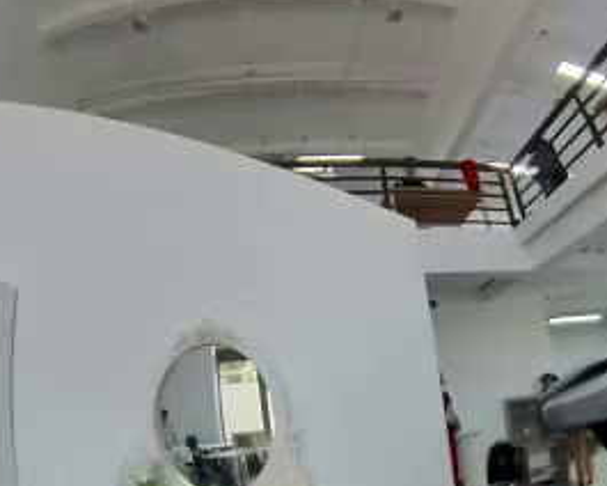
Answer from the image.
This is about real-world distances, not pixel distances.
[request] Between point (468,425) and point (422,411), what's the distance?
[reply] 3.2 m.
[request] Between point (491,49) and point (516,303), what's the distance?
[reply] 3.5 m.
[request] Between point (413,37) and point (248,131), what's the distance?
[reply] 3.2 m.
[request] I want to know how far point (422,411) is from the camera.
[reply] 1.2 m.
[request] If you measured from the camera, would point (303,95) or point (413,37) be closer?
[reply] Point (413,37).
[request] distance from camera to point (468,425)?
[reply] 3.5 m.
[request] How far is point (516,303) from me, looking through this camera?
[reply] 4.4 m.
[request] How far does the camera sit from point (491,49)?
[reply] 4.1 m.
